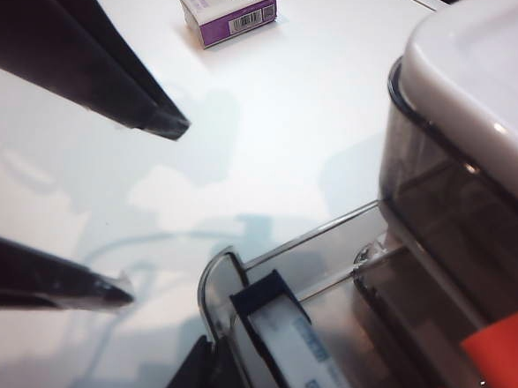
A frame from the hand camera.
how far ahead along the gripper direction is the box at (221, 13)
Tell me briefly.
Approx. 12.5 inches.
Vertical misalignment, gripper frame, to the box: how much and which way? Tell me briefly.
1.4 inches up relative to the gripper axis.
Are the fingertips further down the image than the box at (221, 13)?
Yes.
